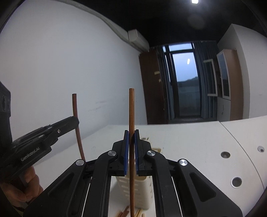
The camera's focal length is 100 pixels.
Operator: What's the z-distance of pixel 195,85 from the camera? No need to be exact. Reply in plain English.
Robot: Estimated at 2.7 m.
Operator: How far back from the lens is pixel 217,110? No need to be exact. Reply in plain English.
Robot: I'd say 2.1 m.
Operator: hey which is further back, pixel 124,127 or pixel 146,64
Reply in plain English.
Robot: That's pixel 146,64.
